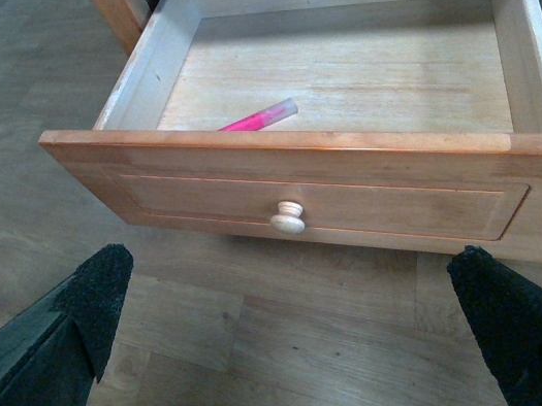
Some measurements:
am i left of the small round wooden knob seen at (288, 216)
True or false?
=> true
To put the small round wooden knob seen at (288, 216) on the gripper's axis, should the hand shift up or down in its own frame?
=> down
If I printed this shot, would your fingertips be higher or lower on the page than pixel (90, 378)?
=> higher
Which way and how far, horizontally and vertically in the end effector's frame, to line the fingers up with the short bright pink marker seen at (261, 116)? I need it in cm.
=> right 0.4 centimeters / down 9.1 centimeters
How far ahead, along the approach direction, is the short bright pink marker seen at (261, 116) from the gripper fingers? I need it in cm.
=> roughly 29.2 centimeters
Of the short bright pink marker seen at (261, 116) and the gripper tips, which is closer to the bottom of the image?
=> the gripper tips
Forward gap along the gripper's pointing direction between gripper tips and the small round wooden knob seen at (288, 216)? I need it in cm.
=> roughly 16.3 centimeters
